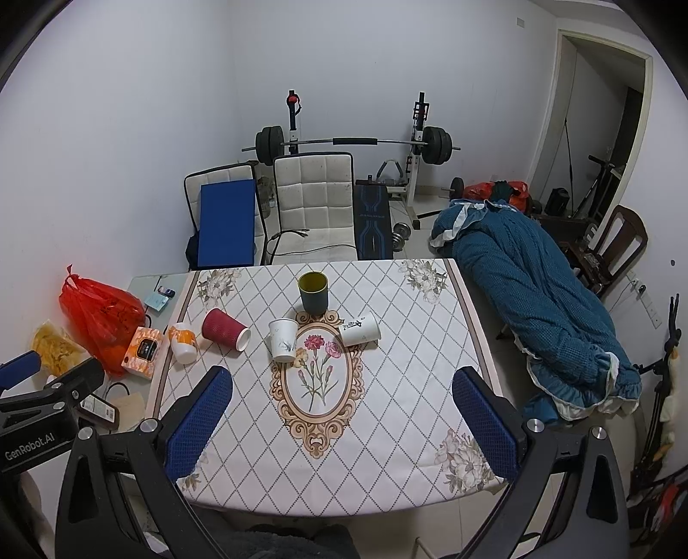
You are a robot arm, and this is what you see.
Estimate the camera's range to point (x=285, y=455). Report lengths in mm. 441 millimetres
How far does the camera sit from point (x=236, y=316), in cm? 66.4 centimetres
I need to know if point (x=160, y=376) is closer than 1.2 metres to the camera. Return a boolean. true
